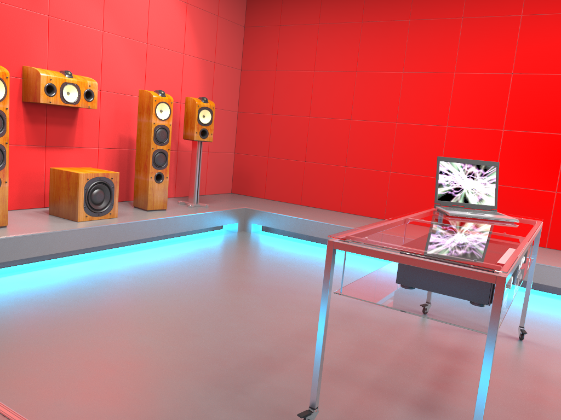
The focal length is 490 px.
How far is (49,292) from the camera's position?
2.77 m

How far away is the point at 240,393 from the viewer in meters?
1.89

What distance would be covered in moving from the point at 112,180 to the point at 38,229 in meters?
0.70

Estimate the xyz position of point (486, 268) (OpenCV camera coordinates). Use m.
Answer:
(0.58, 0.16, 1.36)

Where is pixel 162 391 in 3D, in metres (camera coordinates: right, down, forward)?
(-0.45, 0.69, 1.85)

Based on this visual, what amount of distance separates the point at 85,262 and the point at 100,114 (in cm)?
149

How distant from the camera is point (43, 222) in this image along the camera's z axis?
3423 millimetres

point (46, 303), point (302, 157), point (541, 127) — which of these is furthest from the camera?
point (302, 157)

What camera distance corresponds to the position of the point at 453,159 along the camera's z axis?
8.71ft

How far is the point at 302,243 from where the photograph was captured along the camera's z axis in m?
4.73

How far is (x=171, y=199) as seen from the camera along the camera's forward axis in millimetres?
5083

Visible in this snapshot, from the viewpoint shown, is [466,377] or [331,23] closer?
[466,377]

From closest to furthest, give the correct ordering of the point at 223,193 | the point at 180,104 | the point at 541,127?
the point at 541,127, the point at 180,104, the point at 223,193

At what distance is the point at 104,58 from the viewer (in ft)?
13.8

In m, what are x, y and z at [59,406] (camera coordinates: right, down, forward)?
(-0.77, 0.69, 1.69)

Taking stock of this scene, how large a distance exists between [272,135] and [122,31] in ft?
6.63

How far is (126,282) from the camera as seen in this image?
121 inches

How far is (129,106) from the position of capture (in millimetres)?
4516

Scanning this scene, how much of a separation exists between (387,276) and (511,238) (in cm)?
51

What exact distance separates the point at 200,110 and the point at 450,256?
3.52 m

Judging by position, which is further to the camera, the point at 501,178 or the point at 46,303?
the point at 501,178

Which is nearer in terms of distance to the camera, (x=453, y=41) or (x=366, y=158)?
(x=453, y=41)

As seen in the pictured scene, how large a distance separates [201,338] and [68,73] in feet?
8.15
